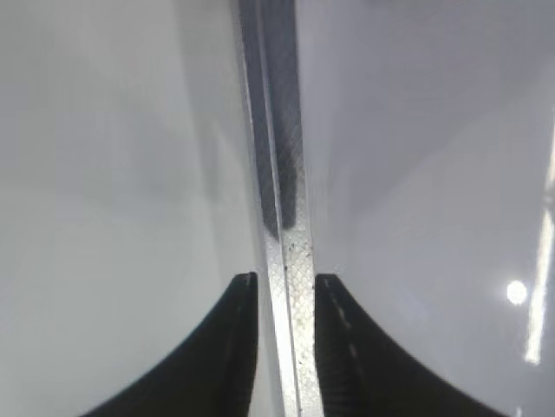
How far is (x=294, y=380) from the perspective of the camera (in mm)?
170

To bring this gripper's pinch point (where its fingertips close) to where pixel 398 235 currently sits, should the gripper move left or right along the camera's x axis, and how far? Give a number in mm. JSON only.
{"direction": "right", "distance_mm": 43}

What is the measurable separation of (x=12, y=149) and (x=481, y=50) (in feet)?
0.504

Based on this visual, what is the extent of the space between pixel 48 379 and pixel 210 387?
0.123 m

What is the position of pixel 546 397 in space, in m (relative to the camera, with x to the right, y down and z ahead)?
(0.127, 0.096, 0.202)

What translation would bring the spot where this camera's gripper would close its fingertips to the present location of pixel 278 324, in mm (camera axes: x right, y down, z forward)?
(-2, 18, 41)

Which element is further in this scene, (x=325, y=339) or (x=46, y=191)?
(x=46, y=191)

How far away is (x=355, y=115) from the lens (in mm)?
142

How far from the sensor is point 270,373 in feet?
0.569

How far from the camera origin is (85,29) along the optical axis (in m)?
0.124

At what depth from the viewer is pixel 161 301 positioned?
0.156m

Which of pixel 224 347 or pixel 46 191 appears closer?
pixel 224 347

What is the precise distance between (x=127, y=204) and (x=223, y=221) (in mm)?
32

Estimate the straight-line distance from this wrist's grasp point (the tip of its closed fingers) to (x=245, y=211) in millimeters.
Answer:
42

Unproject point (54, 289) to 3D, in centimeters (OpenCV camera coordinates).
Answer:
(-7.7, 3.3, 14.8)

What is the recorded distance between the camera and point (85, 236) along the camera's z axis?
144 mm

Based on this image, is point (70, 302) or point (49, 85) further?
point (70, 302)

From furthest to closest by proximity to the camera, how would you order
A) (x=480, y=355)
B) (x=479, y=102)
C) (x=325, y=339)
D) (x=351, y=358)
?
(x=480, y=355) > (x=479, y=102) > (x=325, y=339) > (x=351, y=358)

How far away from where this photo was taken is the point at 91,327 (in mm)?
155

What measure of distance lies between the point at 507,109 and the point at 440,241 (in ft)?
0.176

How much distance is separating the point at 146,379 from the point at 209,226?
8.2cm

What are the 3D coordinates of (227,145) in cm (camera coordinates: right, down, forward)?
(-1.7, -1.6, 14.2)

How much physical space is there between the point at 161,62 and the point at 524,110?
0.414ft

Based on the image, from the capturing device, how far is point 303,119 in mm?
140

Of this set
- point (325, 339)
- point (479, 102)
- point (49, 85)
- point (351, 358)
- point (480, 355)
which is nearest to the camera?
point (351, 358)

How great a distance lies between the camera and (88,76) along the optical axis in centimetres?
12.8

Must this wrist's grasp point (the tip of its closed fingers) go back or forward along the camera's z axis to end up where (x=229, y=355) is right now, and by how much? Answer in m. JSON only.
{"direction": "back", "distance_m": 0.043}
